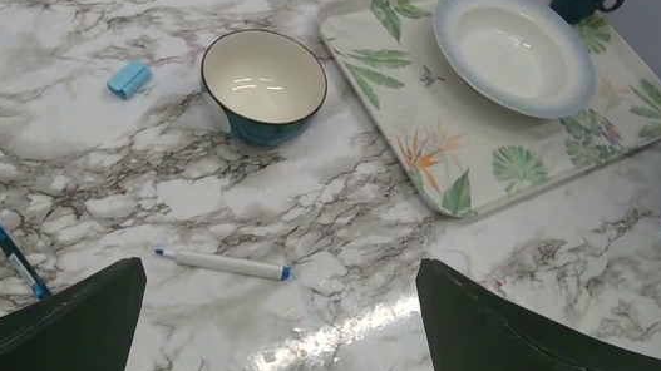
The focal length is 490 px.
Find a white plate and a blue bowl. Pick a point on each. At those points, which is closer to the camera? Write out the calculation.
White plate: pixel (513, 49), depth ≈ 61.2 cm
Blue bowl: pixel (265, 85), depth ≈ 48.2 cm
Comparison: 48.2 < 61.2
Closer to the camera: blue bowl
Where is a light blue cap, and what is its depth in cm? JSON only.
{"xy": [134, 74], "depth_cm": 46.7}
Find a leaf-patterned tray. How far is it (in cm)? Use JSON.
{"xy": [474, 156], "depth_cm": 53.3}
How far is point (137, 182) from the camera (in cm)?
43.1
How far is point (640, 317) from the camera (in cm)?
49.0
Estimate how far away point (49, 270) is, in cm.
37.8
